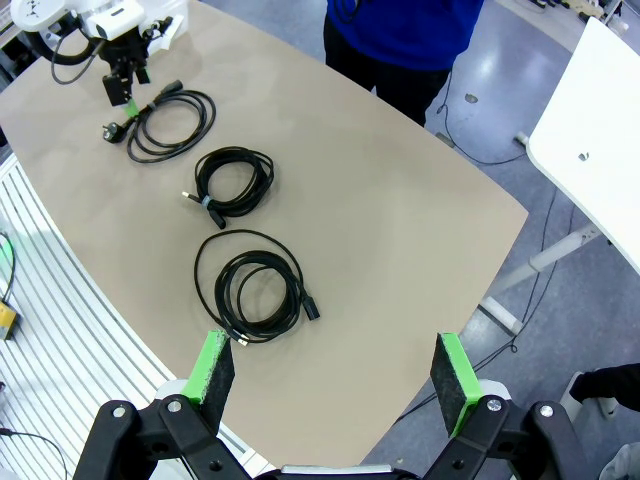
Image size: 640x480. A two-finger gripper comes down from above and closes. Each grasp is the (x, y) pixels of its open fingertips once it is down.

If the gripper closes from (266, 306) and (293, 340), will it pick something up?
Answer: Yes

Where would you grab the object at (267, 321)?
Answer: [[276, 288], [304, 275]]

